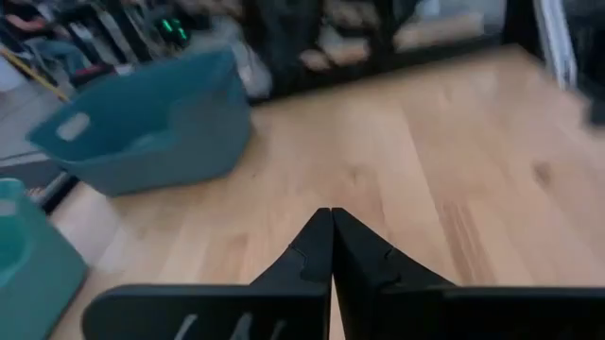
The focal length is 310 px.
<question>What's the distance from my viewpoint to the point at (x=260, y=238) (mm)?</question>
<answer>313 millimeters.</answer>
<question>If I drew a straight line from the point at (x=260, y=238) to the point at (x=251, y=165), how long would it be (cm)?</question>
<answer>12.9 centimeters.</answer>
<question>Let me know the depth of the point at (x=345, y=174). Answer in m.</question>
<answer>0.347 meters.</answer>
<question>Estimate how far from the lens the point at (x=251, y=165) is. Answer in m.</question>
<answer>0.414 meters.</answer>
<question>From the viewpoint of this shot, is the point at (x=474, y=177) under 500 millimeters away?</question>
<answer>Yes.</answer>
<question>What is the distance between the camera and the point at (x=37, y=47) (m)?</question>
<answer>3.802 meters.</answer>
